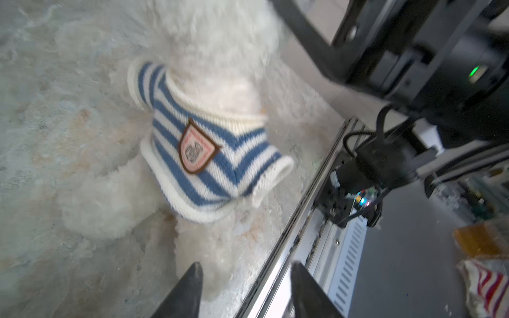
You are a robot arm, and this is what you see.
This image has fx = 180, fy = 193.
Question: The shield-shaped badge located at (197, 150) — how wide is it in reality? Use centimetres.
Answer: The breadth of the shield-shaped badge located at (197, 150) is about 2.9 centimetres.

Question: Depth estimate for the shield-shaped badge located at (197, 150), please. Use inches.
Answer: Relative to the camera, the shield-shaped badge located at (197, 150) sits at a depth of 5.3 inches.

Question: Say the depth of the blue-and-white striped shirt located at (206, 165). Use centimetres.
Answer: From where the picture was taken, the blue-and-white striped shirt located at (206, 165) is about 13.3 centimetres away.

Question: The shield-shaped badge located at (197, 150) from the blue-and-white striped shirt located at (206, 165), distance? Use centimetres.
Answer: A straight line from the shield-shaped badge located at (197, 150) to the blue-and-white striped shirt located at (206, 165) would be 1.3 centimetres long.

